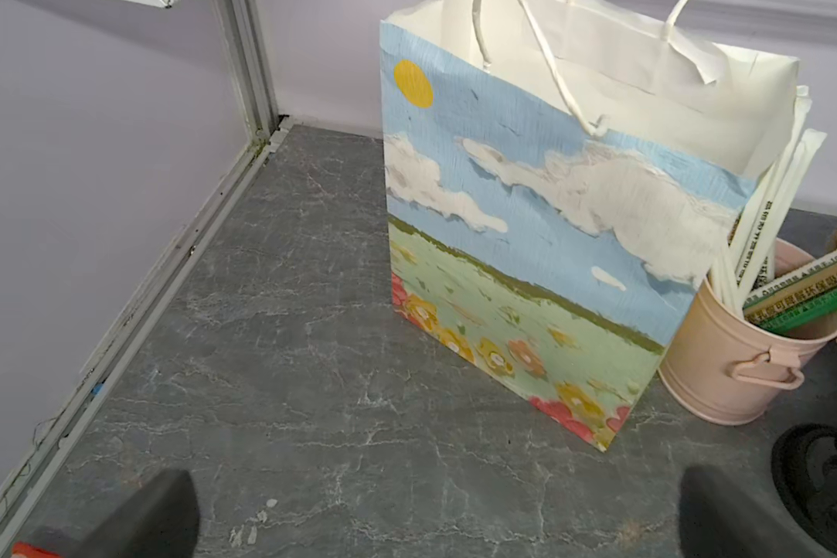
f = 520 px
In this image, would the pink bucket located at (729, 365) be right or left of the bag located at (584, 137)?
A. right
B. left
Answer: A
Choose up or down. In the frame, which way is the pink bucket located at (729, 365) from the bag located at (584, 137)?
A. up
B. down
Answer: B
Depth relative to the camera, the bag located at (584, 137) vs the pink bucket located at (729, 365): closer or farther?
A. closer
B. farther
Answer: A
